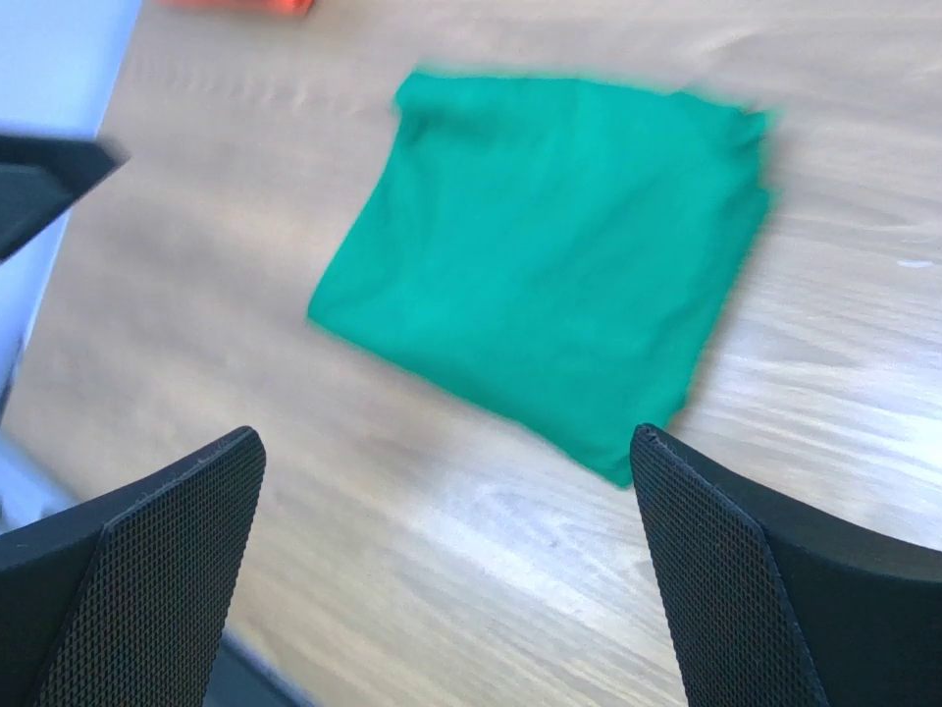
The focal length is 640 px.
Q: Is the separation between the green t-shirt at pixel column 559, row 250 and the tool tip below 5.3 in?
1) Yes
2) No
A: 2
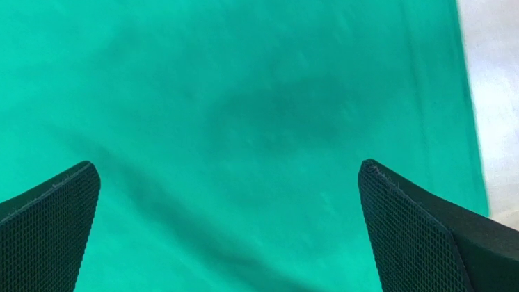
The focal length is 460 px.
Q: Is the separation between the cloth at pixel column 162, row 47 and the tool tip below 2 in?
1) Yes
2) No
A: 2
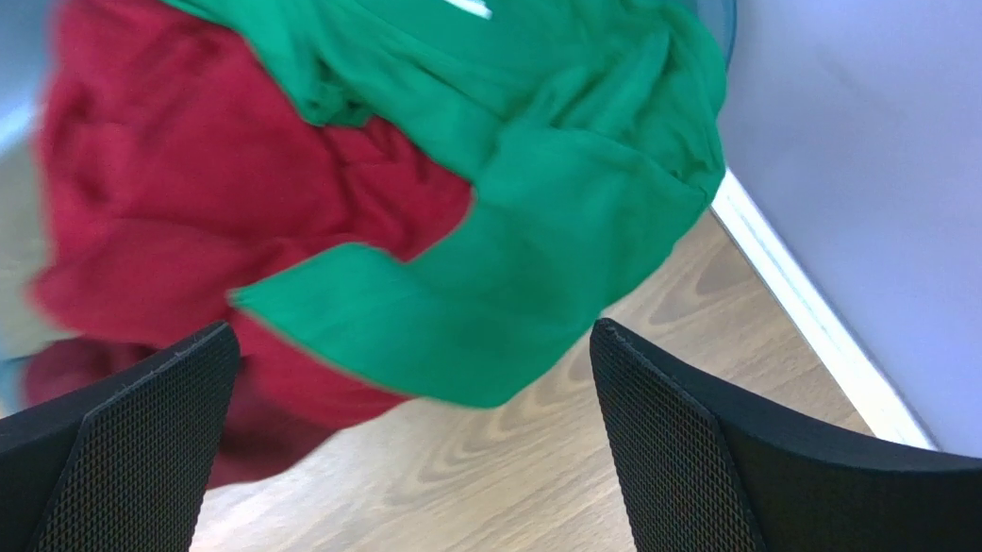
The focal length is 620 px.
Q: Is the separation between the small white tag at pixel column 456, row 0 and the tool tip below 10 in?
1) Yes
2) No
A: 1
